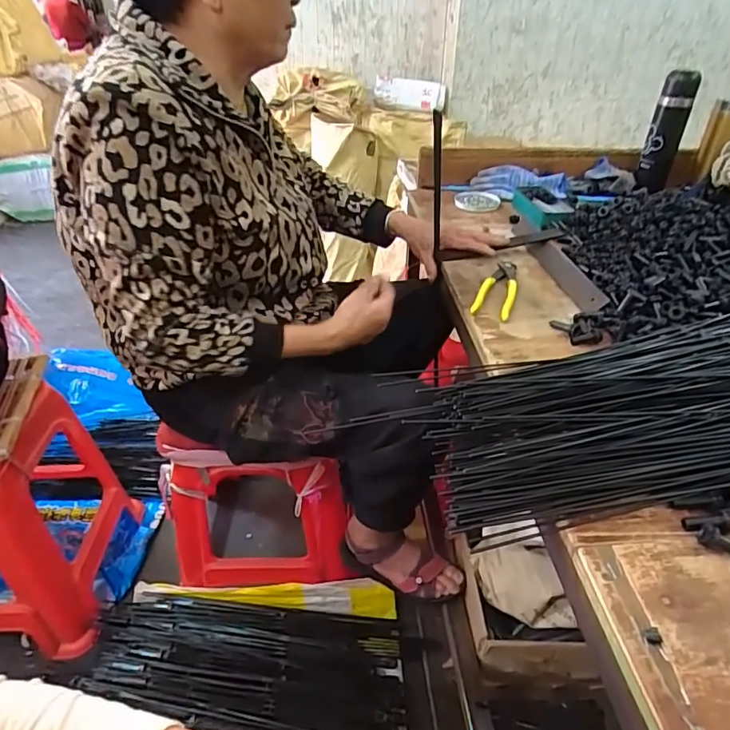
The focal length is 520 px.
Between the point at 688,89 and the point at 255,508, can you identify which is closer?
the point at 688,89

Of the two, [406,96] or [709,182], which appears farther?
[406,96]

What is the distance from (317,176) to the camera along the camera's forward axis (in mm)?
954

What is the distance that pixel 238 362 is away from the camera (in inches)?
26.34

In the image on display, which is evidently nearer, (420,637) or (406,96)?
(420,637)

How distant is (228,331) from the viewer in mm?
658

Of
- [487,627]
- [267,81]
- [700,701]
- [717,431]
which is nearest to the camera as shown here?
[700,701]

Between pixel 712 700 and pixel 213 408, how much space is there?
2.092 feet

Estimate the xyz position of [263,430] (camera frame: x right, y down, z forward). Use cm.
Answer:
(-14.8, 9.7, 76.5)

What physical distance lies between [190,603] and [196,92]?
3.069 feet

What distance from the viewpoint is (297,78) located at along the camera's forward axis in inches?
77.67

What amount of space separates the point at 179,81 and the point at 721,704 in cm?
74.7

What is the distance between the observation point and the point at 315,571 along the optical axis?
3.535 ft

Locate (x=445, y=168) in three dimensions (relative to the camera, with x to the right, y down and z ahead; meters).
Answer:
(0.169, -0.414, 1.100)

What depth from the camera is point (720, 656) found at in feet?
1.15

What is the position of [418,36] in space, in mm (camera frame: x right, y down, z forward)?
(248, -1536, 2436)

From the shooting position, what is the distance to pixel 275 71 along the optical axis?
1935 mm

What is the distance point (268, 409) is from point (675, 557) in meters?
0.52

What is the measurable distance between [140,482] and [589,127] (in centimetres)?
241.9

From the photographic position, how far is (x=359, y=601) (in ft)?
3.56

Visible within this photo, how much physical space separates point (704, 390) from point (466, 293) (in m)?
0.33

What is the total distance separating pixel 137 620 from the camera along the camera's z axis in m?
1.04

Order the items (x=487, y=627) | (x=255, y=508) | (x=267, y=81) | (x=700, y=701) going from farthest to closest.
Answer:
(x=267, y=81)
(x=255, y=508)
(x=487, y=627)
(x=700, y=701)
